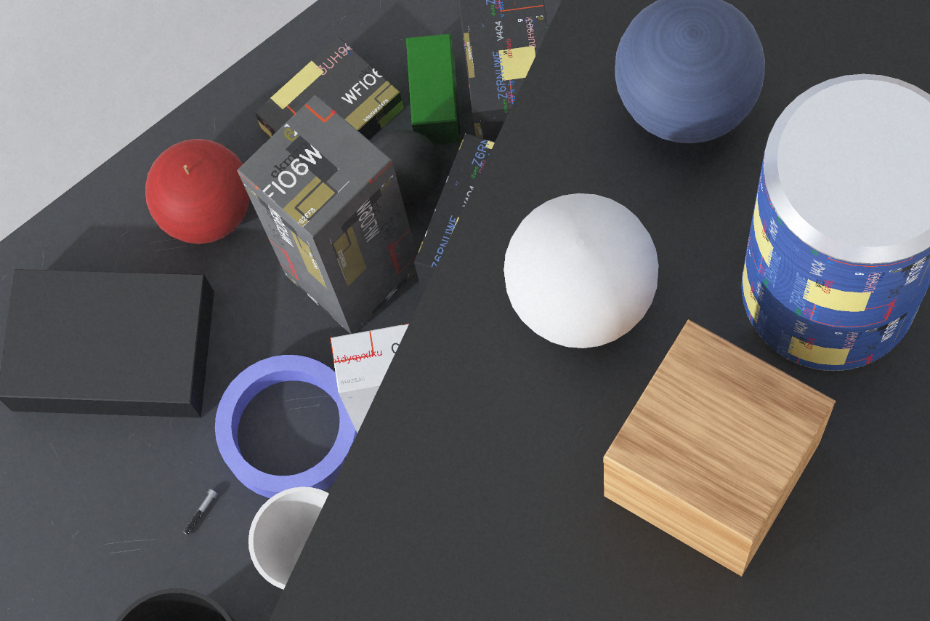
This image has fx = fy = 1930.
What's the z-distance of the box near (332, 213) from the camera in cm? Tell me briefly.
Around 120.2 cm.
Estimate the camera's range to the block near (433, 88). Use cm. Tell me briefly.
Close to 139.6 cm.
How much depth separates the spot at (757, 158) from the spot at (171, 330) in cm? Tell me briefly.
Around 60.2 cm, I think.
